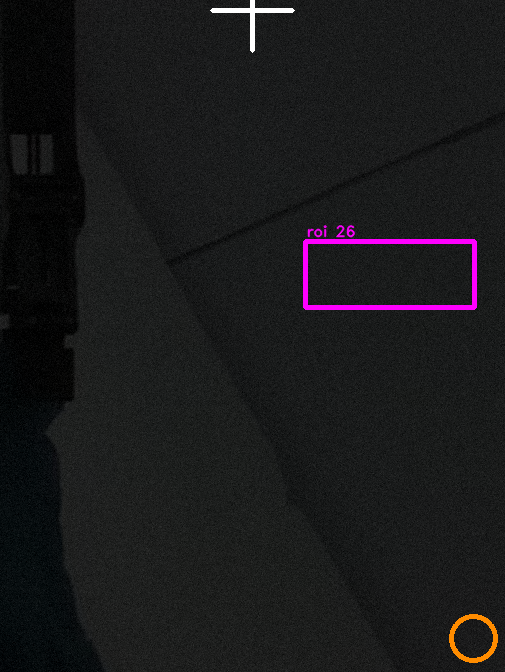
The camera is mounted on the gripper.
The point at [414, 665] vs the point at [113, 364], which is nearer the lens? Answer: The point at [113, 364]
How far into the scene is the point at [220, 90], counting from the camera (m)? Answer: 0.869 m
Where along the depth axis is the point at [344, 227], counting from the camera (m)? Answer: 0.890 m
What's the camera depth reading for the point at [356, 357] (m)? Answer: 0.923 m
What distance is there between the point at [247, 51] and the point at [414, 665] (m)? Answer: 0.425 m
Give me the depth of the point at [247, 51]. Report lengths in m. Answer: 0.856 m
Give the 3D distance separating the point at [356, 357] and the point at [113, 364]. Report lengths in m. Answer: 0.206 m
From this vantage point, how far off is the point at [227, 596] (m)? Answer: 0.780 m
